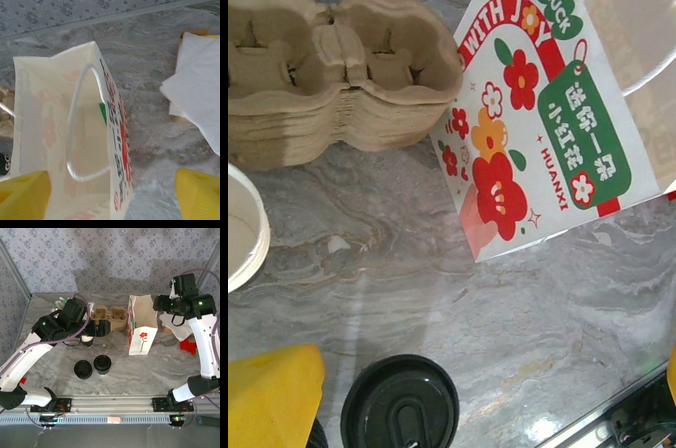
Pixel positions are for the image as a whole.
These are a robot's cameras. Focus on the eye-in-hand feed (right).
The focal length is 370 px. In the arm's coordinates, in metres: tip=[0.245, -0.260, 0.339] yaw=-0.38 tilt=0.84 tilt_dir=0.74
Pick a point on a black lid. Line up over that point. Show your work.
Black lid: at (401, 406)
Spot straight below the gripper: (357, 339)
Error right in the image: about 0.022 m
Error up in the image: about -0.045 m
Image right, in the arm's axes = (cos(yaw), sin(yaw)) = (cos(-0.38), sin(-0.38)) = (0.929, -0.371)
Image up, in the arm's axes = (-sin(yaw), cos(yaw)) = (0.371, 0.929)
Move = error right * image right + error up * image up = 0.022 * (0.929, -0.371) + (-0.045) * (0.371, 0.929) = (0.004, -0.050) m
New position = tip + move = (0.245, -0.260) + (0.004, -0.050) = (0.249, -0.310) m
Distance to move = sqrt(0.004^2 + (-0.050)^2) = 0.050 m
Lined up before the move (within 0.02 m)? 0.050 >= 0.02, so no
